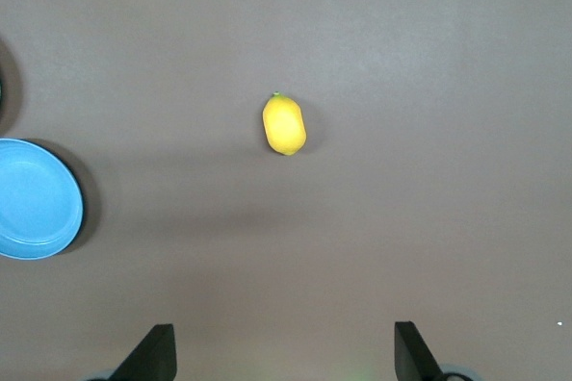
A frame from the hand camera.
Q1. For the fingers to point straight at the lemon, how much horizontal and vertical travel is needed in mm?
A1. 21 to the left; 101 up

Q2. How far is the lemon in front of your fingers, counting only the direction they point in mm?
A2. 377

